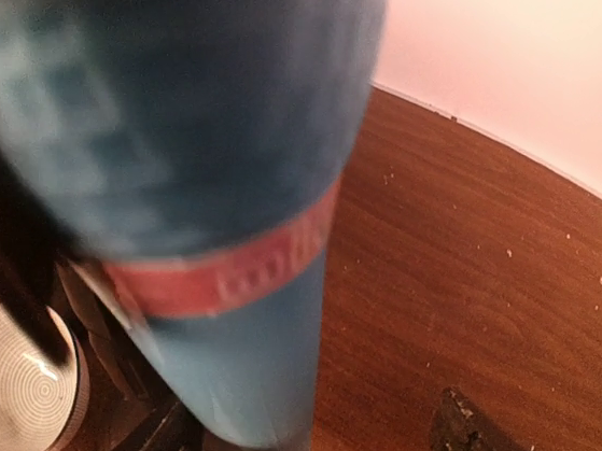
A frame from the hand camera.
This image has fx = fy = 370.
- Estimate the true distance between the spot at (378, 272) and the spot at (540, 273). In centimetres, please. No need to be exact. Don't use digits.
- Sixteen centimetres
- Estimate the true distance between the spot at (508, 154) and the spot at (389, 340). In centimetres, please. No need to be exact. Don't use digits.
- Twenty-eight centimetres
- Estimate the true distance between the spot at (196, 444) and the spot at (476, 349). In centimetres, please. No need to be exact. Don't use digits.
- Twenty-three centimetres
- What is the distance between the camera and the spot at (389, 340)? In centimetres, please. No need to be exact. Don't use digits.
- Twenty-five centimetres
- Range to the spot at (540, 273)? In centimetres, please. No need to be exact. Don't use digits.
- Twenty-eight centimetres
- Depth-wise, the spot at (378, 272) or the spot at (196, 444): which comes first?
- The spot at (196, 444)
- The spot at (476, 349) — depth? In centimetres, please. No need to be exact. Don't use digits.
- Twenty-four centimetres
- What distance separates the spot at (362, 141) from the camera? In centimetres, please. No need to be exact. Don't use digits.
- Thirty-eight centimetres
